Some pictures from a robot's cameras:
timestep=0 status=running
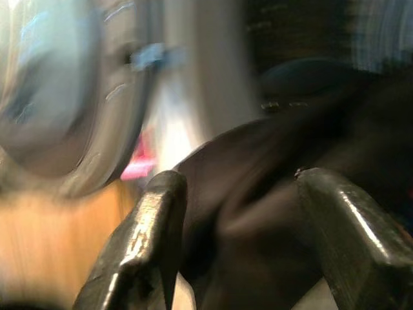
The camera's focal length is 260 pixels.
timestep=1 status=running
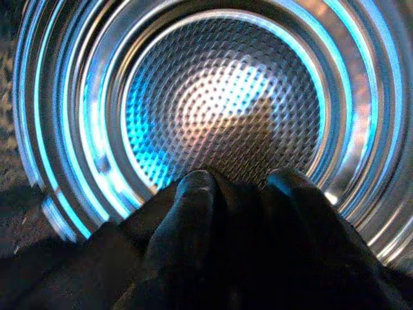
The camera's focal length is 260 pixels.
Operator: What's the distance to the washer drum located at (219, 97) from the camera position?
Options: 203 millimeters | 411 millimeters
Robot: 411 millimeters
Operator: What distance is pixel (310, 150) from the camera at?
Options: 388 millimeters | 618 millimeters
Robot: 388 millimeters
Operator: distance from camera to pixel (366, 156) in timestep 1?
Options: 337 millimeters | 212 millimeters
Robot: 337 millimeters
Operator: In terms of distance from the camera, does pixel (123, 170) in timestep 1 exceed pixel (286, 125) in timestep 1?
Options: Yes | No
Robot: Yes
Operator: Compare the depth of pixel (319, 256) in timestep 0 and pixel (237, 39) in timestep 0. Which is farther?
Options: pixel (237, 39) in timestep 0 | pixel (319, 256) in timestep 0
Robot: pixel (237, 39) in timestep 0
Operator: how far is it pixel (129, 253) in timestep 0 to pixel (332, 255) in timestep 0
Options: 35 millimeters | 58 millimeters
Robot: 58 millimeters
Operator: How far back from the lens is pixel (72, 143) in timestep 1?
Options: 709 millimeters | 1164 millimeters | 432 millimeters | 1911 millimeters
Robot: 432 millimeters
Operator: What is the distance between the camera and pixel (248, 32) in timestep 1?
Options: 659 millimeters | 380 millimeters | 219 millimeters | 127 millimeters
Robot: 380 millimeters
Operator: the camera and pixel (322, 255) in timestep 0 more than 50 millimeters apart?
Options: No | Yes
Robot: Yes
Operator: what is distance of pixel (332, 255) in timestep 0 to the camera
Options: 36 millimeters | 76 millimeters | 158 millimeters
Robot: 76 millimeters
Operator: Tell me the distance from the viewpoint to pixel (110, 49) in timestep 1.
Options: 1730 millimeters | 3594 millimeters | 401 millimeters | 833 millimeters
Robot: 401 millimeters
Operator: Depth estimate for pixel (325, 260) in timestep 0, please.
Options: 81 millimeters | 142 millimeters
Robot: 81 millimeters
